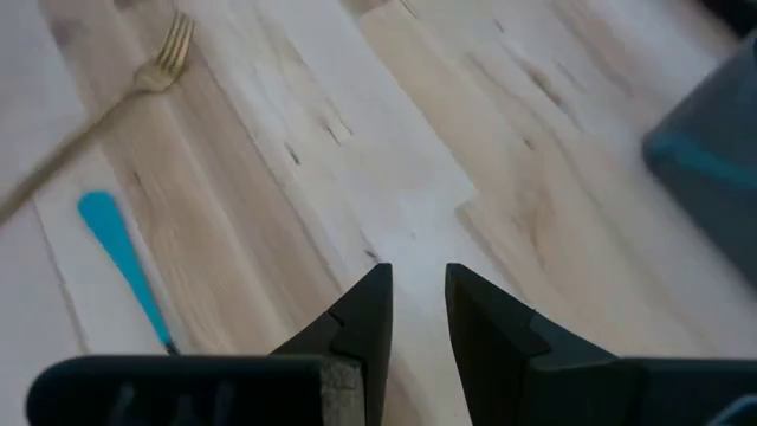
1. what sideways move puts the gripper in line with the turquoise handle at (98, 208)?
left 0.169m
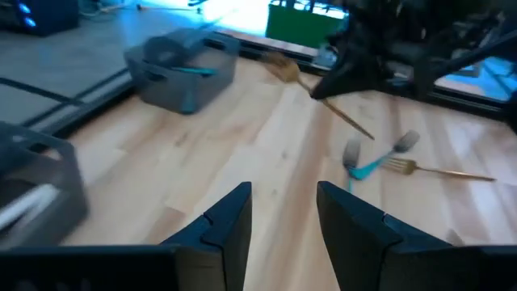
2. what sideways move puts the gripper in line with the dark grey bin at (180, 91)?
left 0.141m
